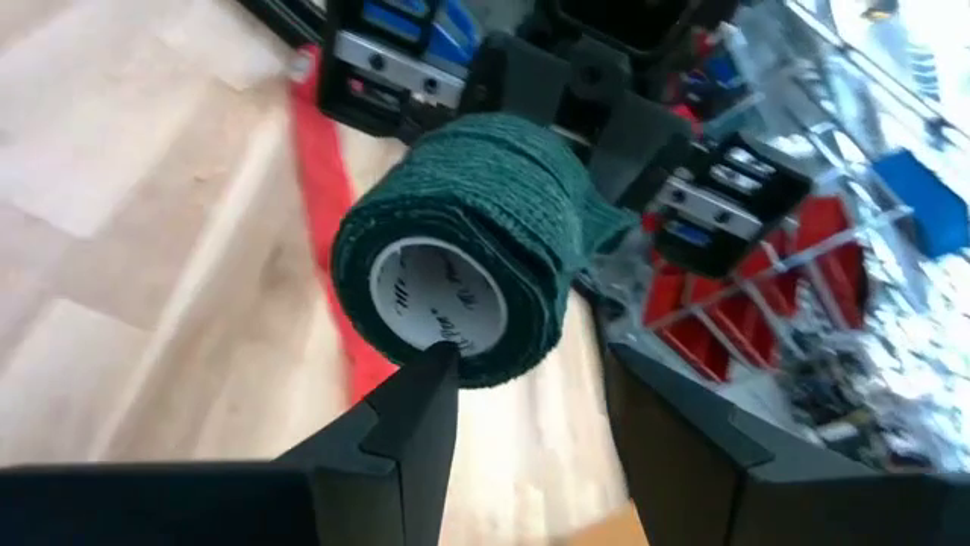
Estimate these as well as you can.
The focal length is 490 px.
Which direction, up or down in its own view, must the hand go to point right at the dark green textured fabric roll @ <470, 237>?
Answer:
Up.
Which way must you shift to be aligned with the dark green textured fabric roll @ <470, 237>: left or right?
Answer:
Left.
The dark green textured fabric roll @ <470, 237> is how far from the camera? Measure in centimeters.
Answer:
About 10.0 centimeters.
